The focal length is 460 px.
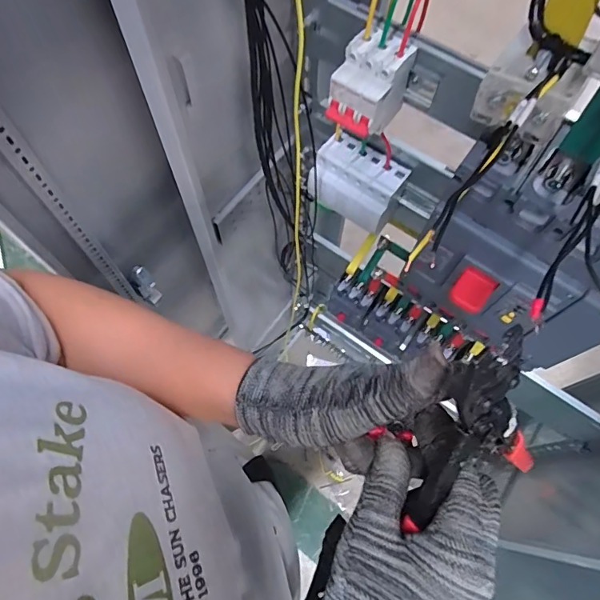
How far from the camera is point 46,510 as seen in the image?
18.1 cm

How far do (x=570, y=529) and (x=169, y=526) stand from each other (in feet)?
2.99

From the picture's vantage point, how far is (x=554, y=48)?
311mm

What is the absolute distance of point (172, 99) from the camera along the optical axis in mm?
429

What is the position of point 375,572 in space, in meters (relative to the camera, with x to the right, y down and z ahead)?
(0.038, 0.136, 0.228)

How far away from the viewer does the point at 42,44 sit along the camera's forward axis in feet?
1.19

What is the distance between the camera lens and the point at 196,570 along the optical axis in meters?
0.22

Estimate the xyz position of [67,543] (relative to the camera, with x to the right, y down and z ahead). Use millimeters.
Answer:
(-92, 97, 181)

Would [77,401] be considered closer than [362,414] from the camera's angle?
Yes

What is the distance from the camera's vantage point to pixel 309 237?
0.87m

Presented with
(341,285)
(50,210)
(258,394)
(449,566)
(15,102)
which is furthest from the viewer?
(341,285)

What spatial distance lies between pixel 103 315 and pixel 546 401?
3.336 feet

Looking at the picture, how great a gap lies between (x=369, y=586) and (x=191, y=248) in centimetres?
66.2

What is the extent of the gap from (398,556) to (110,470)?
14.7 cm

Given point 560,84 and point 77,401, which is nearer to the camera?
point 77,401

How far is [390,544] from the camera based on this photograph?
9.24 inches

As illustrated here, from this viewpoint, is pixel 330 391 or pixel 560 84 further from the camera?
pixel 560 84

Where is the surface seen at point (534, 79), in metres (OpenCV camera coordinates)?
(0.162, -0.152, 0.317)

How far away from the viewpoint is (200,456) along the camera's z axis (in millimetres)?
291

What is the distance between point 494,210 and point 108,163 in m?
0.42

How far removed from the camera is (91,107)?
45.3 cm

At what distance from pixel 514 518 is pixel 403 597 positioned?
933 mm

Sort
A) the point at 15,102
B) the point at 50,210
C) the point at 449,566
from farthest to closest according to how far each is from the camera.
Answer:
the point at 50,210 > the point at 15,102 > the point at 449,566
